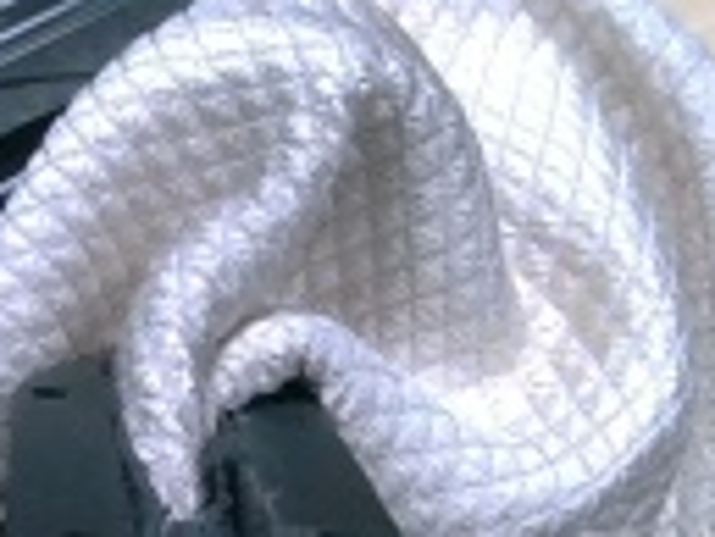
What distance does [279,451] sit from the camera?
0.093 metres

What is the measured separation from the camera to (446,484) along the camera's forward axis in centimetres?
11.0

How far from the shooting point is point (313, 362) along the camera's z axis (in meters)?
0.103

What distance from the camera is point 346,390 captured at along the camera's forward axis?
10.4cm
